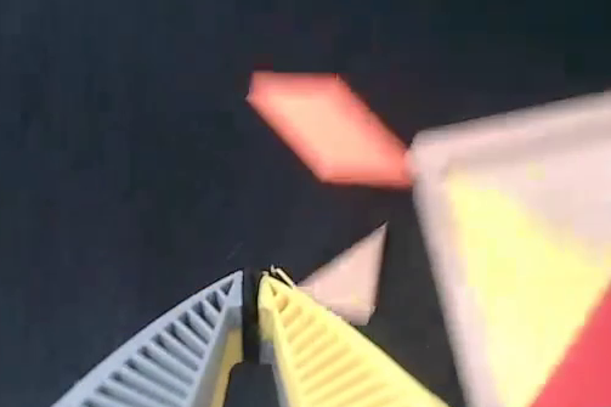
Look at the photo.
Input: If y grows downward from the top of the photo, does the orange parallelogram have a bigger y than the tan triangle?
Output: No.
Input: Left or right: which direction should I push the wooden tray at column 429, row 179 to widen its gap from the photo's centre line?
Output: Right.
